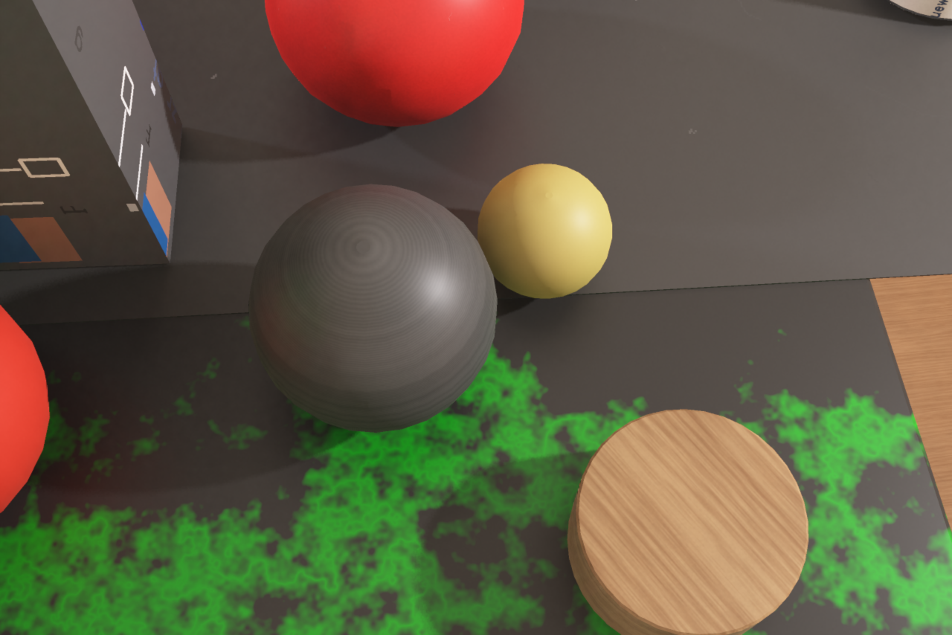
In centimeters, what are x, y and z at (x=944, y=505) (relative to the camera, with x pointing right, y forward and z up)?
(52.6, 118.3, -21.2)

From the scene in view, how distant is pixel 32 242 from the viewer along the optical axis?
31.3 centimetres

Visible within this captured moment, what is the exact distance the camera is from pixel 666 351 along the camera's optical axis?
318 mm

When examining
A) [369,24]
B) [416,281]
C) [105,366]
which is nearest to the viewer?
[416,281]

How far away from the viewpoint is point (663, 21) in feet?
1.23

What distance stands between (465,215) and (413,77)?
5.1 cm

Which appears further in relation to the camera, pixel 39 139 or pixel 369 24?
pixel 369 24

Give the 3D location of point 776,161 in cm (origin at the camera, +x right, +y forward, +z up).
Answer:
(9.9, 34.8, 5.1)

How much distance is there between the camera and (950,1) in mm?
362

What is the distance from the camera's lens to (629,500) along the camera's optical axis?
270mm

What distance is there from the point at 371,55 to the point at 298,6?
0.03m

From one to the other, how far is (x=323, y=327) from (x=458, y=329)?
0.110 ft

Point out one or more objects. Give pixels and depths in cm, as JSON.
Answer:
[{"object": "cylinder", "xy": [686, 527], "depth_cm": 26.7}]

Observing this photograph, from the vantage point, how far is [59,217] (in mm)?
302

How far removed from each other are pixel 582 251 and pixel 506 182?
0.099 feet

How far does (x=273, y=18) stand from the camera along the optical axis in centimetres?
31.5

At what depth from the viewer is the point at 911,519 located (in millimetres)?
296

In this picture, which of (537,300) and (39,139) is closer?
(39,139)
